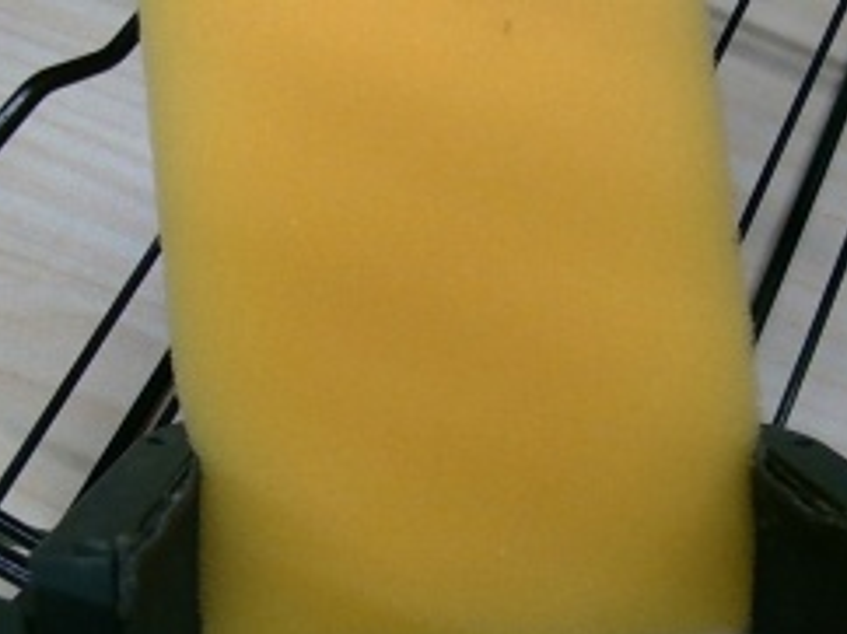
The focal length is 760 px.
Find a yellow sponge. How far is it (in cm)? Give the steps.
Location: (460, 313)
Opposite edges: (177, 350), (741, 293)
Span in the image = √((741 - 177)² + (350 - 293)²) = 567 px
True span ≈ 6.8 cm
Distance = focal length · true span / span in the image = 760 · 6.8 / 567 = 9.1 cm
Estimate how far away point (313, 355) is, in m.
0.09
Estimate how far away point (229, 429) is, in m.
0.09
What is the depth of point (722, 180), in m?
0.09
